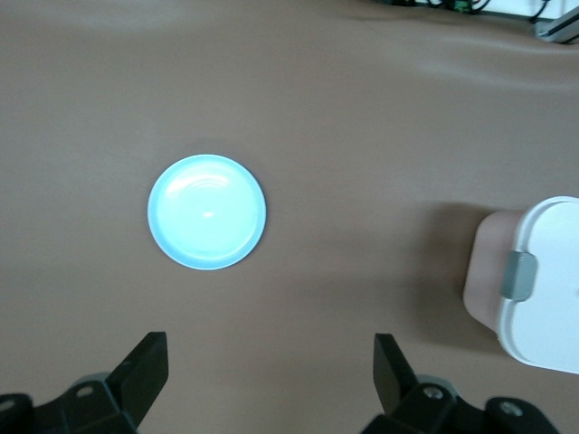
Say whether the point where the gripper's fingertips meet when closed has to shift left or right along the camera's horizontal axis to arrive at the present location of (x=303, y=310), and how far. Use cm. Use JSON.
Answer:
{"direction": "right", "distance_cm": 2.9}

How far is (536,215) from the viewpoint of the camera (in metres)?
0.468

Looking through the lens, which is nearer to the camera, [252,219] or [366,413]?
[252,219]

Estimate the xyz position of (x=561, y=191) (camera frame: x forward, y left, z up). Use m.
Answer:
(0.631, -0.488, 0.054)

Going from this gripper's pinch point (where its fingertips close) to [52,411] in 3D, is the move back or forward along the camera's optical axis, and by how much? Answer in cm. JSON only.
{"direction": "back", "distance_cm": 6.2}

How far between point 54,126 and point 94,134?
0.062 meters

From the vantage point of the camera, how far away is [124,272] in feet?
1.883

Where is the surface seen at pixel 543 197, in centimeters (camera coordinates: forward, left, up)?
(62.9, -45.4, 4.2)

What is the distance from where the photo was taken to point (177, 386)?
589mm

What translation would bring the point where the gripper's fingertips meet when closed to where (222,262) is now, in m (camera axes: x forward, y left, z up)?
(0.409, 0.104, -0.006)

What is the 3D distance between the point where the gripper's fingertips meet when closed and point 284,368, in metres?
0.480

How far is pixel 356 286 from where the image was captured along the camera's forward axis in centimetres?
60.8

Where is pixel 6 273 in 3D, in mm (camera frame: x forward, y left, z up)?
(558, 459, -85)

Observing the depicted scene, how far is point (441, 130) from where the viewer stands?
1.993 feet

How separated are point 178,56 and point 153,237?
0.297 meters

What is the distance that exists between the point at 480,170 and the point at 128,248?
618mm

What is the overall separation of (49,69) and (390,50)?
1.821 ft

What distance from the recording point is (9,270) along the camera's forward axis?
0.558m

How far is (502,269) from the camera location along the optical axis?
0.504 metres

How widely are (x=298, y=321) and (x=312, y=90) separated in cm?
39.1

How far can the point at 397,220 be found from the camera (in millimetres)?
609

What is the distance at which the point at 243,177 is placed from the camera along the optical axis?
0.570m

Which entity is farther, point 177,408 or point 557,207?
point 177,408

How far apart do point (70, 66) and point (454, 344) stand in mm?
801

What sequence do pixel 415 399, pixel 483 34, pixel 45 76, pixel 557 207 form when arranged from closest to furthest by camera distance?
pixel 415 399 < pixel 557 207 < pixel 45 76 < pixel 483 34

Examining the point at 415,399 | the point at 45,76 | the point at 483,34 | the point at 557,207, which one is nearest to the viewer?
the point at 415,399
